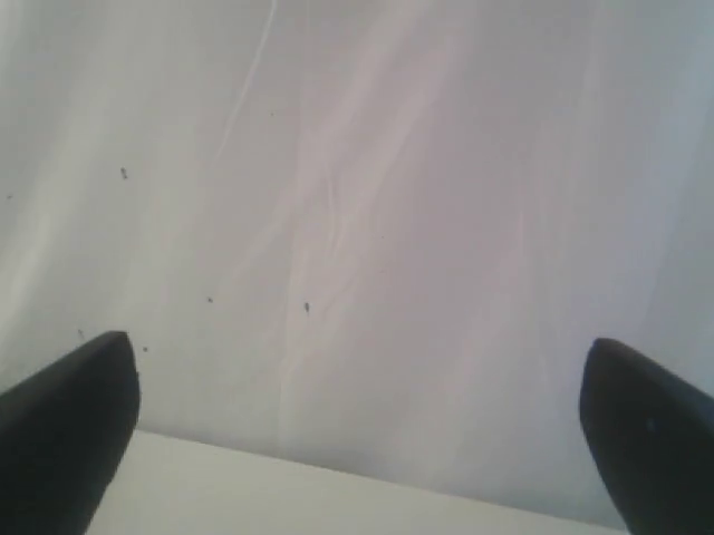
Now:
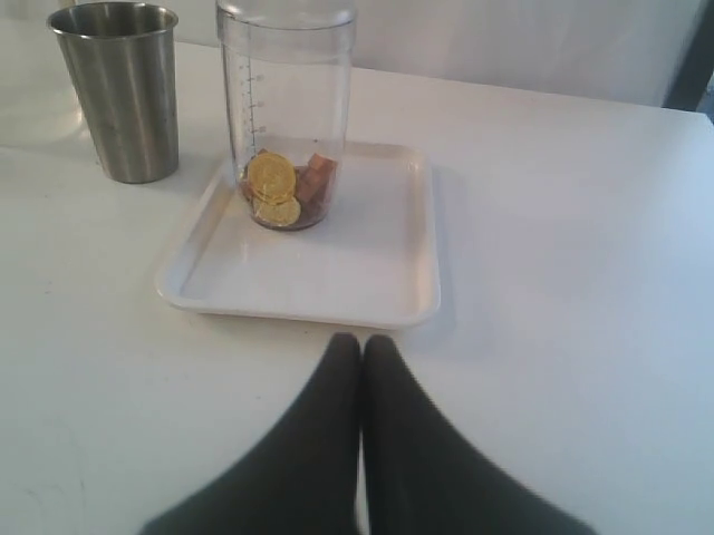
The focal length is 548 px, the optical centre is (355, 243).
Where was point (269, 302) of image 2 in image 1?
out of view
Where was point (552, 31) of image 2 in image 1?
[577, 454]
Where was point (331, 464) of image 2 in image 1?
on the gripper
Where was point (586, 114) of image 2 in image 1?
out of view
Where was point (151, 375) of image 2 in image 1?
out of view
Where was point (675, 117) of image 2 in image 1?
out of view
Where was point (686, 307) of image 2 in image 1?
out of view
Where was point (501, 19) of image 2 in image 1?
[514, 434]
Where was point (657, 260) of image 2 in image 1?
out of view
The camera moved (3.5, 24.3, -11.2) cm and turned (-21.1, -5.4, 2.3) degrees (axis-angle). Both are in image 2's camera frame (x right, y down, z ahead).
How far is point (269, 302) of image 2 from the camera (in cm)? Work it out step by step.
Same point in image 1: out of view, so can't triangulate
Estimated depth ~ 35.0 cm
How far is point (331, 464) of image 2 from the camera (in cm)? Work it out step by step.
Same point in image 1: it moves with the camera, so can't triangulate
Estimated depth ~ 7.1 cm
